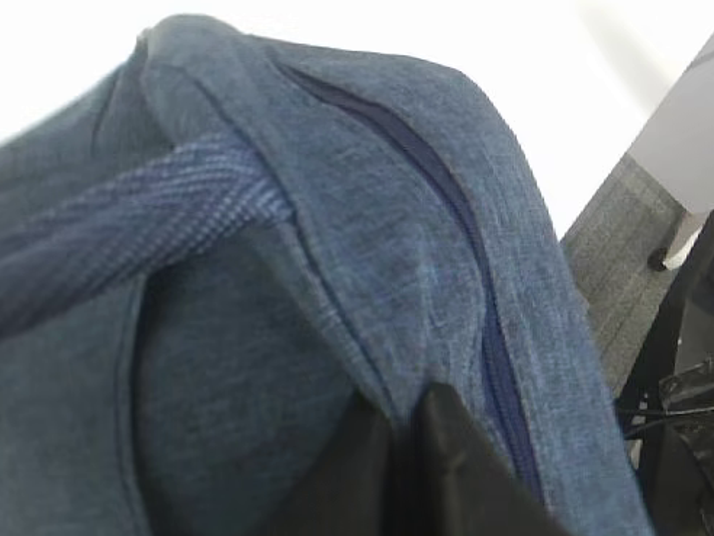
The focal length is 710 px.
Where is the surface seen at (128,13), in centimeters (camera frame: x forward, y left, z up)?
(40.3, 12.7, 14.2)

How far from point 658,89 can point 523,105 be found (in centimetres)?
15.3

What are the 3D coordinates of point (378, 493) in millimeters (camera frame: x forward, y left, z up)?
(85, -3, -27)

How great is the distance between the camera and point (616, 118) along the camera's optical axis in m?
0.566

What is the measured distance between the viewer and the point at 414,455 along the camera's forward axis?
104mm

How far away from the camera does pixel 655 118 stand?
136.8 centimetres

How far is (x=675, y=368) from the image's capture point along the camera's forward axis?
0.535m

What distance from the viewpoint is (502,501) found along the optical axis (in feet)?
0.269

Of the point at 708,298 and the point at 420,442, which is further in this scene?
the point at 708,298

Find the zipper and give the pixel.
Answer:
(501, 369)

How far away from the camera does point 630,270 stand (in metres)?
1.527

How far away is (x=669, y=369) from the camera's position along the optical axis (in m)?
0.538

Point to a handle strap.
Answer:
(131, 211)

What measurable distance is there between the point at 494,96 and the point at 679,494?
1.105 ft

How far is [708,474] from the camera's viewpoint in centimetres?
55.5

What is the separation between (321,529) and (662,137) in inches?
58.84

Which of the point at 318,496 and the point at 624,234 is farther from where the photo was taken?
the point at 624,234

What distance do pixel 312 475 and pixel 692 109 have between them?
1.394 metres

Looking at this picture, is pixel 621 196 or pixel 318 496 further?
pixel 621 196
